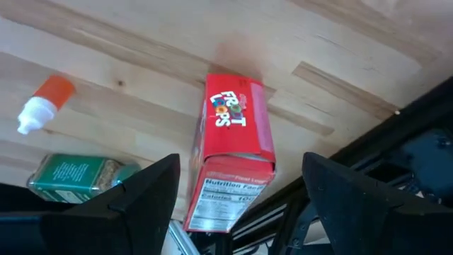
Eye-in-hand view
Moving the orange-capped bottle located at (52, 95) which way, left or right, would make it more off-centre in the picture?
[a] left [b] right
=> [a]
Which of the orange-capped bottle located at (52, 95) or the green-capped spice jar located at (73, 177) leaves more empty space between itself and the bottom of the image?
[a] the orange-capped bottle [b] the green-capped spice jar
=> [a]
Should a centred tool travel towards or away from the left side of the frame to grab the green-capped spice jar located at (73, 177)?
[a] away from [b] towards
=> [b]
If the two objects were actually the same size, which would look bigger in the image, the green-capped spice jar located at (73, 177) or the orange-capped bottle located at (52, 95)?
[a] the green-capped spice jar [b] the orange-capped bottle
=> [b]
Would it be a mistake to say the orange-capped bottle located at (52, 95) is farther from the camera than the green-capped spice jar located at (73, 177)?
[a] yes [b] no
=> [a]
